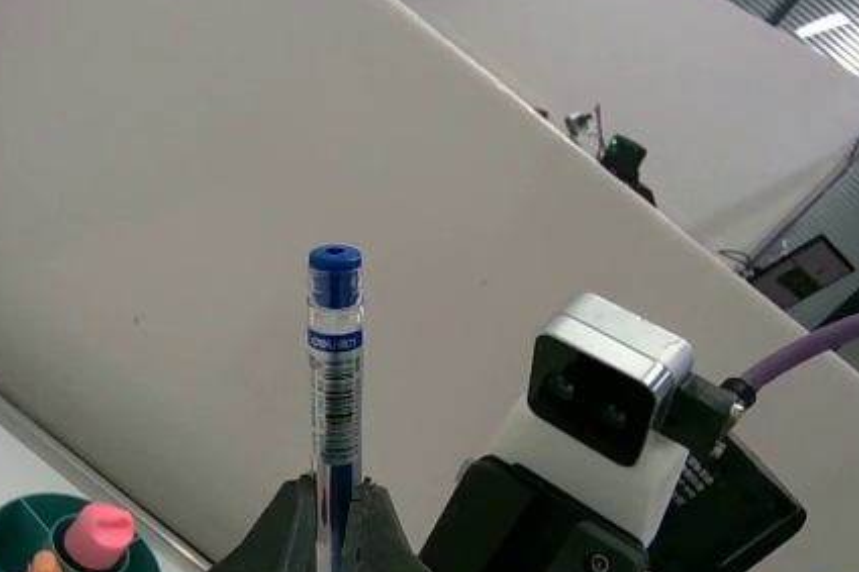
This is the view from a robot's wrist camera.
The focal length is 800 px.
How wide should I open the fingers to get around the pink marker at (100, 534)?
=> Roughly 0.042 m
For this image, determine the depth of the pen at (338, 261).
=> Roughly 0.122 m
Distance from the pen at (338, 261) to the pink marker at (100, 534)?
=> Roughly 0.497 m
